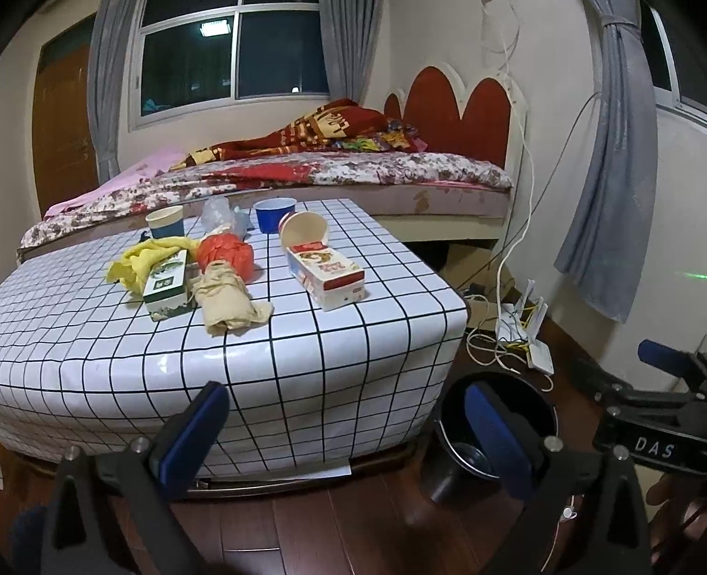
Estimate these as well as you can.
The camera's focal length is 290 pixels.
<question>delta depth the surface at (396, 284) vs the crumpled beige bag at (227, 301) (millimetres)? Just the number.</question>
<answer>84</answer>
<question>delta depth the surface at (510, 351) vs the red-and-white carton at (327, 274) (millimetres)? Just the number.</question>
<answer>554</answer>
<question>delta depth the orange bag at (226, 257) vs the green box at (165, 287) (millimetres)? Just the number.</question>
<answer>64</answer>
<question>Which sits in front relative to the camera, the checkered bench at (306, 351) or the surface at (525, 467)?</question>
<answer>surface at (525, 467)</answer>
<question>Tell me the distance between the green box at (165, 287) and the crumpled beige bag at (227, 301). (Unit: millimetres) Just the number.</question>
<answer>87</answer>
